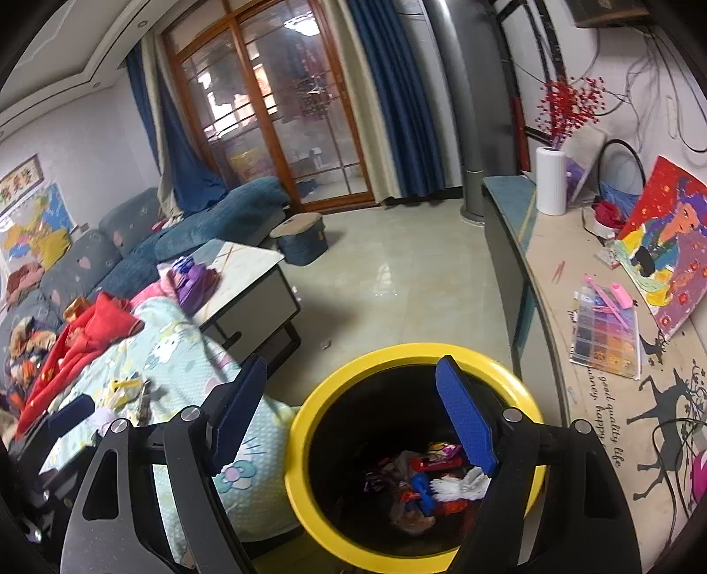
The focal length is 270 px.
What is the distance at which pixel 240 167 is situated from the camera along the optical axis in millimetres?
2373

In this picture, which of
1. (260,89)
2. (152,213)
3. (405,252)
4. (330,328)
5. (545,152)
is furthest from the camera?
(152,213)

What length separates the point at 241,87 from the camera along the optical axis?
181.8 centimetres

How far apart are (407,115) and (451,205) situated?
721mm

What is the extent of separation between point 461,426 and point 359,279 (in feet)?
4.298

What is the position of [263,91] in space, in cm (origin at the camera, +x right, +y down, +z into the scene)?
(-77.3, -174.9, 181.9)

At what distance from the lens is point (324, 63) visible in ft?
5.257

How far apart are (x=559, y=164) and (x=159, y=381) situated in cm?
100.9

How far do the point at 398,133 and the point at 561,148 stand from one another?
4.079ft

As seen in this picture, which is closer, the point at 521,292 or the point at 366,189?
the point at 521,292

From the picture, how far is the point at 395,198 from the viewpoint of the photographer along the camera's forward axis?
201.7 cm

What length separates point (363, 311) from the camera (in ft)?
3.905

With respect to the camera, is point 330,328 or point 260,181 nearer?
point 330,328

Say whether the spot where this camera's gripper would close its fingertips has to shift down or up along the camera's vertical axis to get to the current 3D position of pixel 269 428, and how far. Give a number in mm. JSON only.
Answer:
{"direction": "down", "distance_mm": 110}

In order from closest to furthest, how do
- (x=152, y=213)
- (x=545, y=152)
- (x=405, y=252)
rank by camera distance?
(x=545, y=152)
(x=405, y=252)
(x=152, y=213)

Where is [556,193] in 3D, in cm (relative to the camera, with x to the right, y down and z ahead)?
(58.1, -27.4, 57.2)

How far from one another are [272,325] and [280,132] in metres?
1.934

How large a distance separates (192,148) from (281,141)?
955mm

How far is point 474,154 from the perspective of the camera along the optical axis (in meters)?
1.285

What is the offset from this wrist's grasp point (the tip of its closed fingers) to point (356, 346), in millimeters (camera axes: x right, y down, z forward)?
(19, 185, 914)

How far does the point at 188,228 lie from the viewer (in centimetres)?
164.6

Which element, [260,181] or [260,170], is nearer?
[260,181]

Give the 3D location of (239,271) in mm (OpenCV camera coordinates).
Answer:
(-389, -65, 884)

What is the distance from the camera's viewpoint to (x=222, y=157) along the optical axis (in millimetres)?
2319

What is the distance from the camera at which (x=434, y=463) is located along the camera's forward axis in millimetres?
366

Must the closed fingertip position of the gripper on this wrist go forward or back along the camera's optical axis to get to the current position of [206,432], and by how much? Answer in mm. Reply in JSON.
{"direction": "back", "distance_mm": 62}

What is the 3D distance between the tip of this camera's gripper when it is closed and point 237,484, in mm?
194
